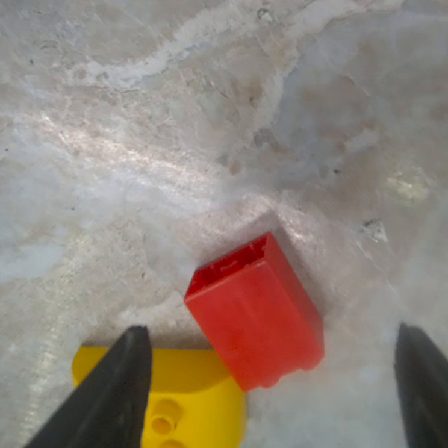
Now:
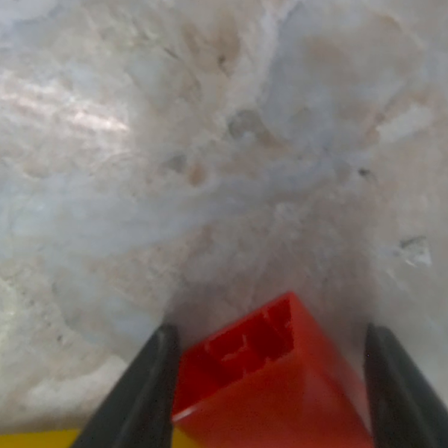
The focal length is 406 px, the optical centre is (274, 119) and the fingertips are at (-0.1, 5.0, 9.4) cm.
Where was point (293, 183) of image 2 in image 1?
[292, 176]
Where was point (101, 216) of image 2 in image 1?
[176, 191]
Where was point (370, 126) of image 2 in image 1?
[339, 141]
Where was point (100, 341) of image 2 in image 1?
[168, 280]
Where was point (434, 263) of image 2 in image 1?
[389, 240]
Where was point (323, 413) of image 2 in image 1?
[287, 320]
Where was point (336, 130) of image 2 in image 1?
[319, 143]
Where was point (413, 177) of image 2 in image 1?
[369, 177]
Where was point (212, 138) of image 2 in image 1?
[244, 145]
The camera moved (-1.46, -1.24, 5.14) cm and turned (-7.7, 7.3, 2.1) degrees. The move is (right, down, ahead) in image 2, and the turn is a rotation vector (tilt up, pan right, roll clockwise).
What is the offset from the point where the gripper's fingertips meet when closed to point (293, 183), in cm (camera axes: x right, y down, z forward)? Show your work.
Same point in image 1: (292, 176)
Lens distortion: small
Without the rotation = (292, 176) rotated by (7.7, -7.3, -2.1) degrees = (241, 121)
Shift in y = 121 - 183 = -62 px
Pixels from centre = 121 - 119 = 2 px
Depth = (focal length × move down - pixels from centre × move ahead) / shift = (406 × (-1.24) - 2 × 5.14) / (-62) = (-503.44 - 10.28) / (-62) = -513.72 / (-62) = 8.3 cm
Right of the camera = (x - centre x) × depth / focal length = (293 - 274) × 8.3 / 406 = 0.4 cm
Down from the camera = (y - centre y) × depth / focal length = (183 - 119) × 8.3 / 406 = 1.3 cm
Offset = (right, down, depth) - fingertips = (0.4, 1.3, 8.3) - (-0.1, 5.0, 9.4) = (0.5, -3.7, -1.1) cm
Is that point where the fingertips would close? no
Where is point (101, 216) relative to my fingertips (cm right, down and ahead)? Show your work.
Same point in image 1: (176, 191)
Lens distortion: small
Without the rotation = (176, 191) rotated by (7.7, -7.3, -2.1) degrees = (123, 142)
Shift in y = 142 - 216 = -74 px
Pixels from centre = 142 - 119 = 23 px
Depth = (focal length × move down - pixels from centre × move ahead) / shift = (406 × (-1.24) - 23 × 5.14) / (-74) = (-503.44 - 118.22) / (-74) = -621.66 / (-74) = 8.4 cm
Right of the camera = (x - centre x) × depth / focal length = (101 - 274) × 8.4 / 406 = -3.6 cm
Down from the camera = (y - centre y) × depth / focal length = (216 - 119) × 8.4 / 406 = 2.0 cm
Offset = (right, down, depth) - fingertips = (-3.6, 2.0, 8.4) - (-0.1, 5.0, 9.4) = (-3.5, -3.0, -1.0) cm
Is that point where the fingertips would close? no
